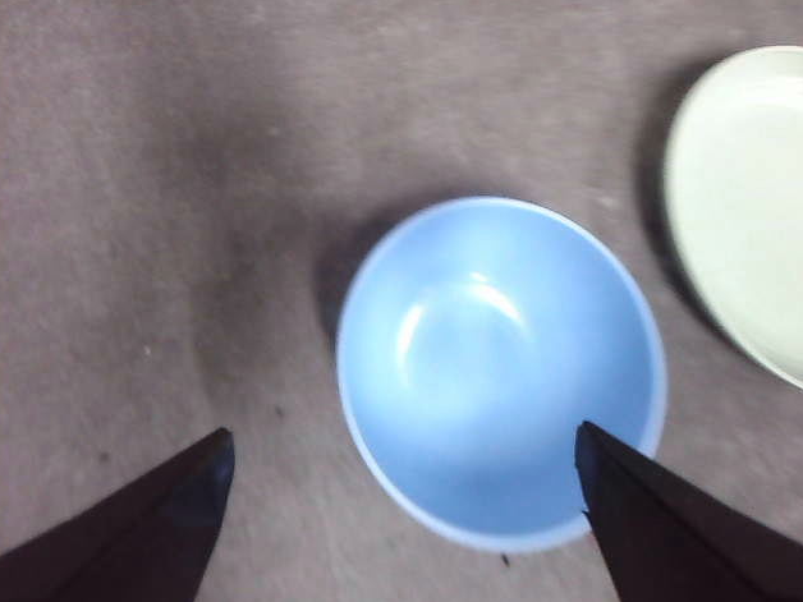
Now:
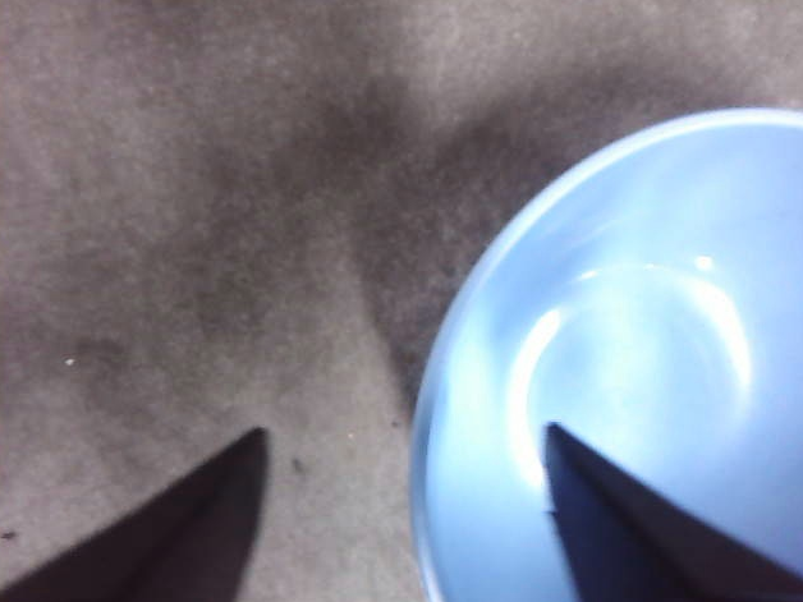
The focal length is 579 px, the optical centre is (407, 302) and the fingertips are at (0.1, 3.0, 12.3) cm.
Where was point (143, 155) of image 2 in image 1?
[191, 236]
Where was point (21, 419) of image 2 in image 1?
[117, 384]
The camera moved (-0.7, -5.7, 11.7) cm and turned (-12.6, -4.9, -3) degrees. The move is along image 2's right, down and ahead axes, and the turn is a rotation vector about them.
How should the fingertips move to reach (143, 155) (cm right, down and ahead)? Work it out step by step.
In image 1: (191, 236)
Lens distortion: small
Without the rotation = (191, 236) rotated by (12.6, 4.9, 3) degrees = (243, 95)
Disparity in x = 243 - 143 = 100 px
Pixels from centre = 243 - 407 = -164 px
Depth = (focal length * move right - pixels from centre * move ahead) / disparity = (579 * (-0.7) - (-164) * 11.7) / 100 = (-405.3 - (-1918.8)) / 100 = 1513.5 / 100 = 15.1 cm
Right of the camera = (x - centre x) * depth / focal length = (143 - 407) * 15.1 / 579 = -6.9 cm
Down from the camera = (y - centre y) * depth / focal length = (155 - 302) * 15.1 / 579 = -3.8 cm
From the fingertips = (right, down, depth) - fingertips = (-6.9, -3.8, 15.1) - (0.1, 3.0, 12.3) = (-7.0, -6.8, 2.8) cm
Would closing now pinch that exact spot? no
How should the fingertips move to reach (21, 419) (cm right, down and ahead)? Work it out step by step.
In image 1: (117, 384)
Lens distortion: small
Without the rotation = (117, 384) rotated by (12.6, 4.9, 3) degrees = (177, 242)
Disparity in y = 242 - 419 = -177 px
Pixels from centre = 242 - 302 = -60 px
Depth = (focal length * move down - pixels from centre * move ahead) / disparity = (579 * (-5.7) - (-60) * 11.7) / (-177) = (-3300.3 - (-702)) / (-177) = -2598.3 / (-177) = 14.7 cm
Right of the camera = (x - centre x) * depth / focal length = (21 - 407) * 14.7 / 579 = -9.8 cm
Down from the camera = (y - centre y) * depth / focal length = (419 - 302) * 14.7 / 579 = 3.0 cm
From the fingertips = (right, down, depth) - fingertips = (-9.8, 3.0, 14.7) - (0.1, 3.0, 12.3) = (-9.9, 0.0, 2.4) cm
Would closing now pinch that exact spot? no
